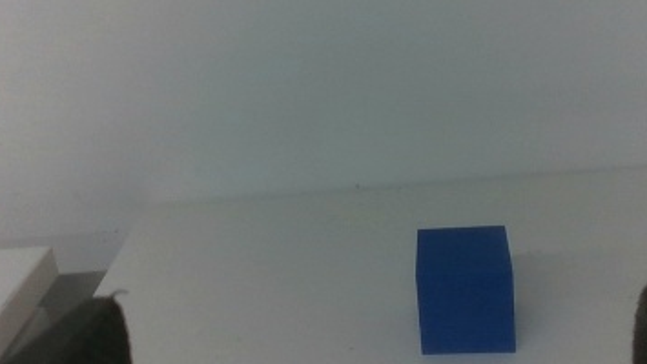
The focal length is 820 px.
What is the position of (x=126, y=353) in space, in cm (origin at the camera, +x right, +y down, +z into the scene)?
(-2.8, 2.4, 12.1)

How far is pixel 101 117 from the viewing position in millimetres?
641

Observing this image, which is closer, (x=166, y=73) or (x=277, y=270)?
(x=277, y=270)

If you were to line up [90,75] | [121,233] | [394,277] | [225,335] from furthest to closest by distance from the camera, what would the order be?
[121,233] → [90,75] → [394,277] → [225,335]

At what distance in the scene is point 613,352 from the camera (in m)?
0.44

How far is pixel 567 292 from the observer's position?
0.49m

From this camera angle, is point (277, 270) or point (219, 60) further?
point (219, 60)

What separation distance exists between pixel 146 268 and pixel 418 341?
8.38 inches

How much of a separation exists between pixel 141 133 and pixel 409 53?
216 mm

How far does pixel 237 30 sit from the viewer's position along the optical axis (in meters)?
0.60

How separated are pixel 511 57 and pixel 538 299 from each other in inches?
7.60

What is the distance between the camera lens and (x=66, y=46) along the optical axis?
0.62m

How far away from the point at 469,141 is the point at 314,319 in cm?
20.7

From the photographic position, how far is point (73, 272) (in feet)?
2.10

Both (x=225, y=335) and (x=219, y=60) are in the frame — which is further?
(x=219, y=60)

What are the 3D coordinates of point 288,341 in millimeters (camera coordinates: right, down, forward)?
(-20, 92, 484)

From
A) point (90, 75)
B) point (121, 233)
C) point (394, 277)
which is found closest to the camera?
point (394, 277)

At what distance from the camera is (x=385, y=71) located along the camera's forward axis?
60.7cm

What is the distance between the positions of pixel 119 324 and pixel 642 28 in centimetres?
54.3

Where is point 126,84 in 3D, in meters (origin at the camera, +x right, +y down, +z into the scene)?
(-0.149, -0.074, 0.628)

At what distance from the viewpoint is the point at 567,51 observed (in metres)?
0.59

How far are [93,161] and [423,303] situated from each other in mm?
331

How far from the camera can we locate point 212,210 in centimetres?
65.4
